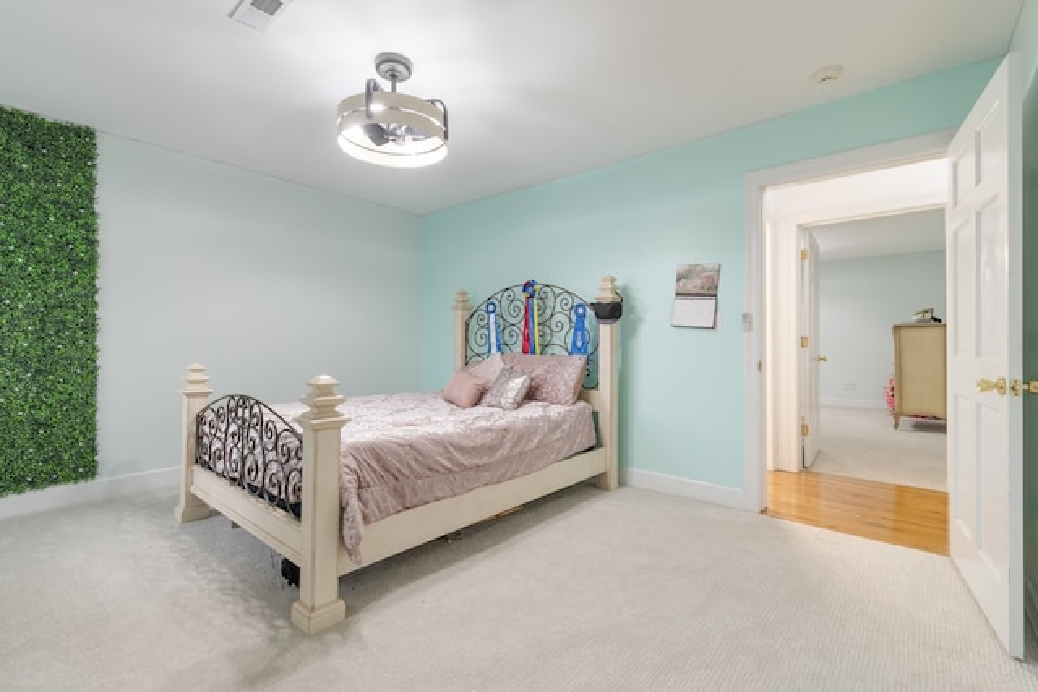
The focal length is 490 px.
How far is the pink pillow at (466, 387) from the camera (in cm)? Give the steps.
Edge pixels: (448, 382), (481, 399)
Actual span ≈ 27.1 cm
Apparent span = √((481 − 448)² + (399 − 382)²) = 37 px
Distance = focal length × actual span / apparent span = 490 × 27.1 / 37 = 358.9 cm
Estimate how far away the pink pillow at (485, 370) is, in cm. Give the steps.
Edge pixels: (500, 353), (476, 378)
Actual span ≈ 28.0 cm
Apparent span = √((500 − 476)² + (378 − 353)²) = 35 px
Distance = focal length × actual span / apparent span = 490 × 28.0 / 35 = 392.0 cm
